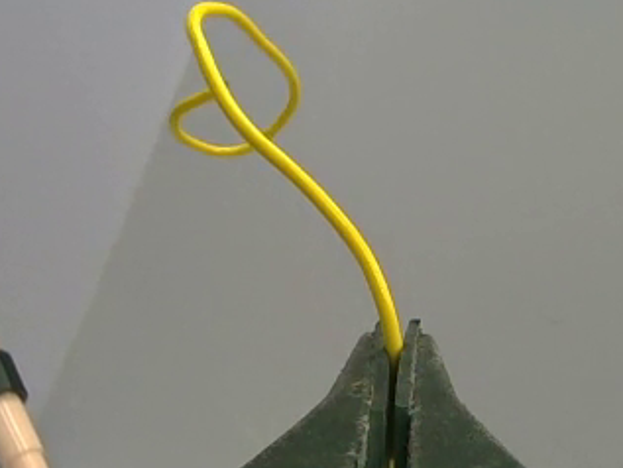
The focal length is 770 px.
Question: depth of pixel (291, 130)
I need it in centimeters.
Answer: Approximately 75.1 cm

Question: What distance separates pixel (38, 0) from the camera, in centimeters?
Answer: Approximately 74.5 cm

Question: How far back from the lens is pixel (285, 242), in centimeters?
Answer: Approximately 74.4 cm

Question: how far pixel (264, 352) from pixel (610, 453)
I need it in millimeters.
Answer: Approximately 348 mm

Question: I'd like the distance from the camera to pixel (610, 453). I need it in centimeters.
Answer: Approximately 50.6 cm

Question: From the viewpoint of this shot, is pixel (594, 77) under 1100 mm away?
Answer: Yes

